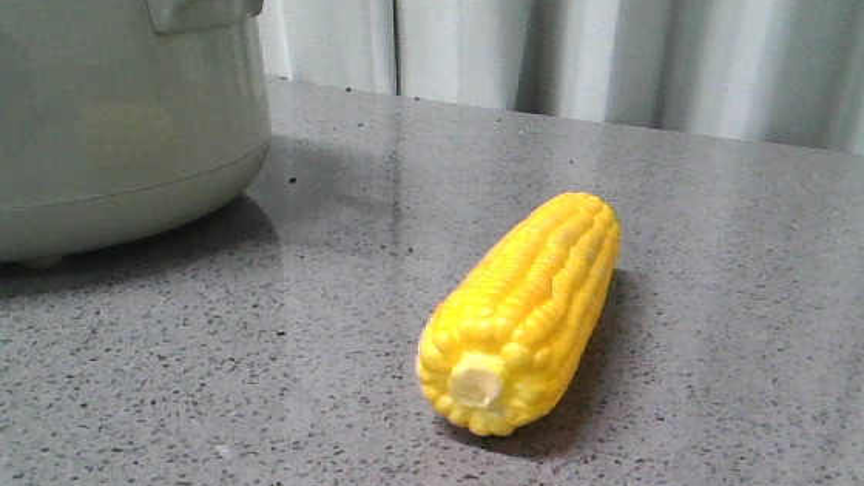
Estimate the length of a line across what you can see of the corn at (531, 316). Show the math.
True size ≈ 4.7 cm
Opposite edges: (477, 266), (579, 360)
Apparent size = sqrt((579 - 477)^2 + (360 - 266)^2) = 139 px
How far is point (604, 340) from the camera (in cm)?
30.9
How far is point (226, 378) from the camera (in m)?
0.266
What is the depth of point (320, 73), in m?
0.685
